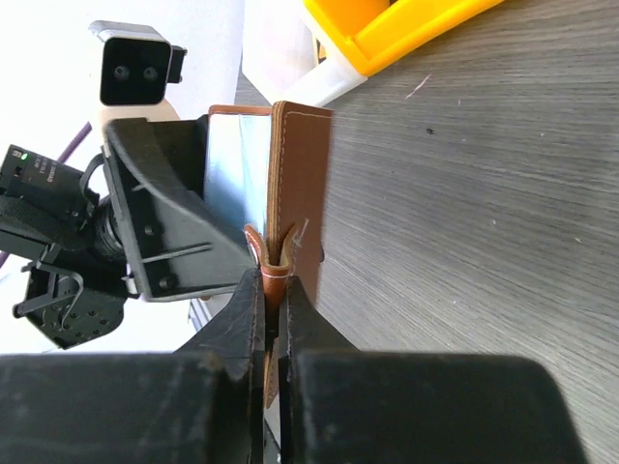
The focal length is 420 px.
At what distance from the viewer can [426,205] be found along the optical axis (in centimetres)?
27.9

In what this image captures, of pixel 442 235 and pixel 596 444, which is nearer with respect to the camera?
pixel 596 444

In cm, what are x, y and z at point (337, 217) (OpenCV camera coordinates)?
(2.4, -1.3, 37.2)

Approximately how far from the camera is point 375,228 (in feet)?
1.06

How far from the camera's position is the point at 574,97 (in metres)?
0.20

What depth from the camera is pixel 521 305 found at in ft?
0.71

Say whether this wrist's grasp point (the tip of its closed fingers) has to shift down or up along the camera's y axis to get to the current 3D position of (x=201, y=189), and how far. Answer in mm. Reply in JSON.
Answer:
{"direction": "up", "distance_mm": 41}

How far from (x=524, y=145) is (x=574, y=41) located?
0.05 m

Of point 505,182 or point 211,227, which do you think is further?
point 505,182

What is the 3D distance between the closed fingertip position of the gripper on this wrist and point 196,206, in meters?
0.07

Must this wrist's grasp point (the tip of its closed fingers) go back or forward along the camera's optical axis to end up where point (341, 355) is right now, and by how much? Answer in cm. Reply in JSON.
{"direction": "back", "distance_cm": 11.4}

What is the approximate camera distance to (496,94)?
23.6 cm

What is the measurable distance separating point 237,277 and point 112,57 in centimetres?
14.4

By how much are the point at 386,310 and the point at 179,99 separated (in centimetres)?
53.8

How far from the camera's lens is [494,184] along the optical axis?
0.769ft

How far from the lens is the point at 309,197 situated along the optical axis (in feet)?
0.46

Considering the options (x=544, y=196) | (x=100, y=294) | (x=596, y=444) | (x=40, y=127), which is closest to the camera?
(x=596, y=444)

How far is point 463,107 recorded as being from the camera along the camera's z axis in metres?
0.26

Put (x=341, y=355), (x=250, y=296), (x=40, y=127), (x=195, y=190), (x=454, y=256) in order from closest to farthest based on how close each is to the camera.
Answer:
1. (x=341, y=355)
2. (x=250, y=296)
3. (x=195, y=190)
4. (x=454, y=256)
5. (x=40, y=127)

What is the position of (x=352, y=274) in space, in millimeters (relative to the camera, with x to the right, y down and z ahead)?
(35, 35, 346)

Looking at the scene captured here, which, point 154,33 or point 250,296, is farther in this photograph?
point 154,33

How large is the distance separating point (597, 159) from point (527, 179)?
3.2 cm

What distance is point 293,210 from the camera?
13.4 cm

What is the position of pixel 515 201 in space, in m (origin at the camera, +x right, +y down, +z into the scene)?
(0.106, -0.016, 0.222)

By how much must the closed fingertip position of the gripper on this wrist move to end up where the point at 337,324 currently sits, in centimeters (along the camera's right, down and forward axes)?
(3.6, 6.2, 21.4)

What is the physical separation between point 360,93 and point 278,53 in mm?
93

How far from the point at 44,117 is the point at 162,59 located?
48.4cm
